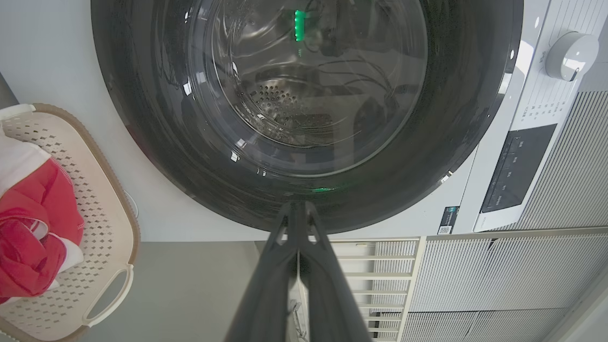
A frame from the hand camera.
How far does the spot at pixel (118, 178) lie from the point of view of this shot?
I'd estimate 45.2 centimetres.
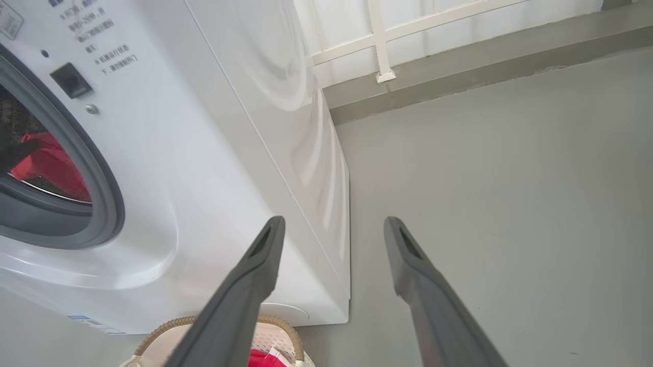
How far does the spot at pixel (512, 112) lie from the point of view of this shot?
I'd estimate 77.5 centimetres.
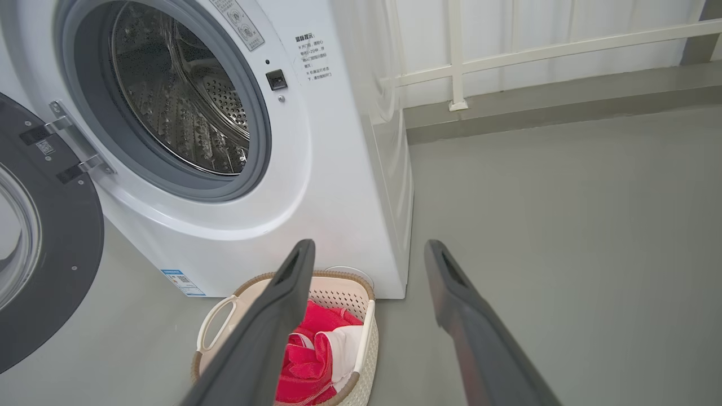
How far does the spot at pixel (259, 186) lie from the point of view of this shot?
I'd estimate 49.3 centimetres.
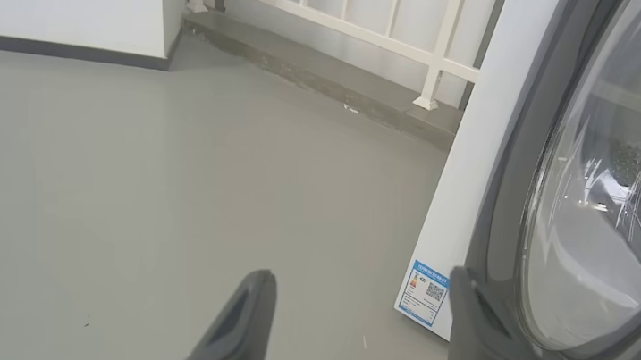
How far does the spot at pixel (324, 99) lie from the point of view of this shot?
I'd estimate 164.9 centimetres.
